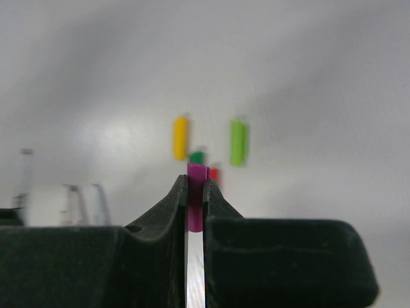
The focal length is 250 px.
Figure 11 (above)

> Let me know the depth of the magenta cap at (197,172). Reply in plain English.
From the lens, the magenta cap at (197,172) is about 14.1 centimeters away.
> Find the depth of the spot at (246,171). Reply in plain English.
In camera coordinates, the spot at (246,171) has a depth of 23.6 centimeters.
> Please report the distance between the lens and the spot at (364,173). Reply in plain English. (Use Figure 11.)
The spot at (364,173) appears at a camera distance of 21.5 centimeters.
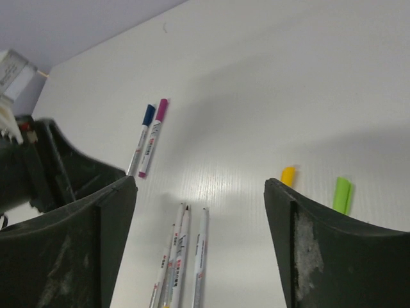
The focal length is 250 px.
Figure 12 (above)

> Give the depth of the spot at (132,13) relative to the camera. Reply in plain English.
The scene depth at the spot at (132,13) is 58.5 centimeters.
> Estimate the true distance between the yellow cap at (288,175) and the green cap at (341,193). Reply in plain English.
The direct distance between the yellow cap at (288,175) and the green cap at (341,193) works out to 5.7 centimeters.
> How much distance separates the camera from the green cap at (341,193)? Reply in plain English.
By my estimate, the green cap at (341,193) is 24.6 centimeters from the camera.
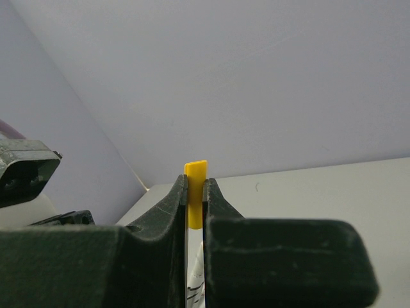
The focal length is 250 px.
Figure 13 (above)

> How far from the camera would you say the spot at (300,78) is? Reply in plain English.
The estimated depth of the spot at (300,78) from the camera is 49.9 centimeters.
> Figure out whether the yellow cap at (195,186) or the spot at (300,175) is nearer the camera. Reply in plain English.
The nearer to the camera, of the spot at (300,175) and the yellow cap at (195,186), is the yellow cap at (195,186).
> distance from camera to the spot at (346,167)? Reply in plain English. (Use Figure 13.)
The camera's distance to the spot at (346,167) comes out to 54.1 centimeters.
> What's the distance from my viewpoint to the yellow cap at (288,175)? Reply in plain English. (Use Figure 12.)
From the lens, the yellow cap at (288,175) is about 28.0 centimeters away.
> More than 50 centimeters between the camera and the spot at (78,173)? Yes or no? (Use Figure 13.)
yes
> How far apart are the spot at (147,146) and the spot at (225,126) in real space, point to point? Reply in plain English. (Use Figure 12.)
The spot at (147,146) and the spot at (225,126) are 14.0 centimeters apart.
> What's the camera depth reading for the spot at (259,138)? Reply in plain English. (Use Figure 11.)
The spot at (259,138) lies at roughly 23.5 centimeters from the camera.
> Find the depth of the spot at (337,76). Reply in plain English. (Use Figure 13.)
The distance between the lens and the spot at (337,76) is 46.8 centimeters.
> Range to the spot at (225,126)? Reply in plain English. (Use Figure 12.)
Measured from the camera, the spot at (225,126) is 36.0 centimeters away.
